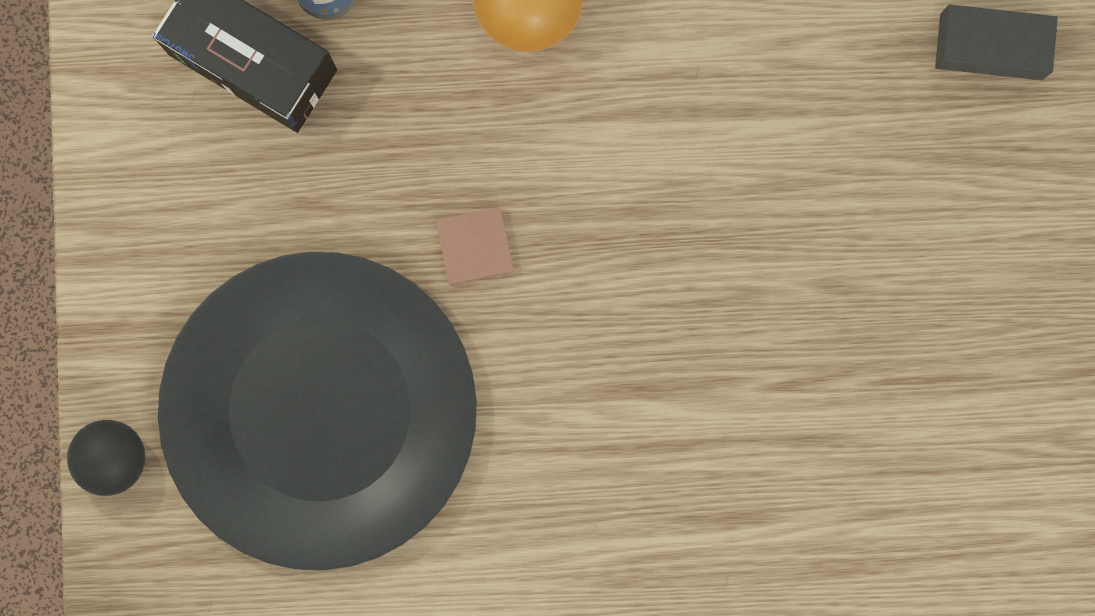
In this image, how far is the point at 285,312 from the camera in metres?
1.340

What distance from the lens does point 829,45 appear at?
53.88 inches

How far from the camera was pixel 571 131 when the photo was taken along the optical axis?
1361 millimetres

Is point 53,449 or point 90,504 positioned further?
point 53,449

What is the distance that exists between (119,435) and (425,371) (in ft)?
0.754

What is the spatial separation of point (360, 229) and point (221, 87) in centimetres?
15.4

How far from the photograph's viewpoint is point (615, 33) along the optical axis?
1.369 m

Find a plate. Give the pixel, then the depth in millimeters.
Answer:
[317, 410], 1337 millimeters

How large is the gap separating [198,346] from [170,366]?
25 millimetres

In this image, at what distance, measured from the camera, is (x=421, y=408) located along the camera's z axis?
1.335m

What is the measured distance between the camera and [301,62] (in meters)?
1.301

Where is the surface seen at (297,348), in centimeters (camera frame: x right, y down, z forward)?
(-19.0, 3.1, 134.1)

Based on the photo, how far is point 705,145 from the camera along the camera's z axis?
4.465ft

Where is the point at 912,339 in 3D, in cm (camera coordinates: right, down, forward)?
(27.9, 2.4, 134.8)

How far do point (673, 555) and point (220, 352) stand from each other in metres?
0.375

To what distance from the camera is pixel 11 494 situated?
2.262m

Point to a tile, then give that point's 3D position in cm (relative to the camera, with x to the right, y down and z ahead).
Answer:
(475, 245), at (-5.5, -4.7, 134.4)
